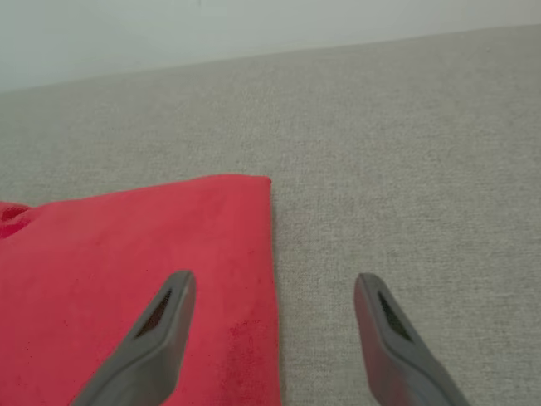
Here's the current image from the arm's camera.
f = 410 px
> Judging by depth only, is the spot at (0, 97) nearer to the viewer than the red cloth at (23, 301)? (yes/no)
no
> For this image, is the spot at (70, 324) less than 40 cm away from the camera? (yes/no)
yes
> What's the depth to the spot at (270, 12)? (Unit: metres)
0.548 m
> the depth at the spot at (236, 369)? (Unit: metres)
0.148 m
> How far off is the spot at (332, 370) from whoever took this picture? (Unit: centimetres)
16.8 cm
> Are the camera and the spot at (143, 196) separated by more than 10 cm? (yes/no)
yes
